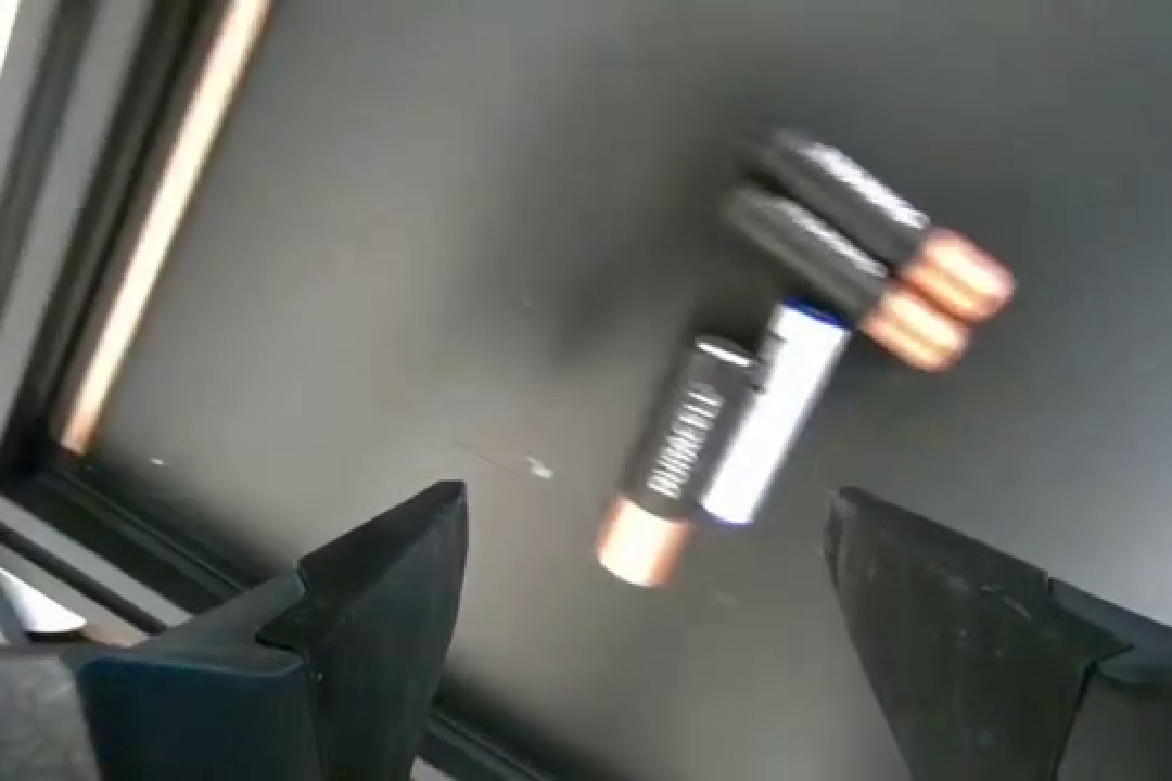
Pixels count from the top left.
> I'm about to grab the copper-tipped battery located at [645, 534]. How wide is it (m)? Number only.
0.014
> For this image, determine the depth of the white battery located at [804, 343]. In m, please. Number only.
0.118
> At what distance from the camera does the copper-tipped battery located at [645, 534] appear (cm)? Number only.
13.1
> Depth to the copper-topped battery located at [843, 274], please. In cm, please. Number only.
11.1
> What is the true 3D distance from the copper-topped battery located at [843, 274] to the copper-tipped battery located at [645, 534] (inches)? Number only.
2.3
